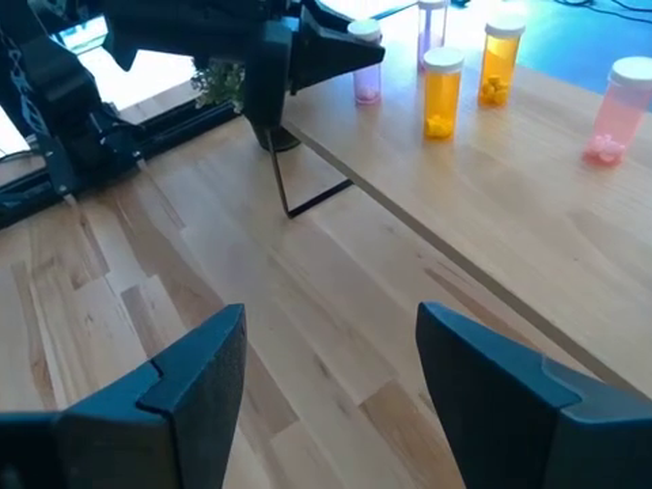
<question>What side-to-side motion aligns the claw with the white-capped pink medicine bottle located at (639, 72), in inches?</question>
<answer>Right 7.1 in</answer>
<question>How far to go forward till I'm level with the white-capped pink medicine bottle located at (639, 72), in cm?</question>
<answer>Approx. 16.7 cm</answer>
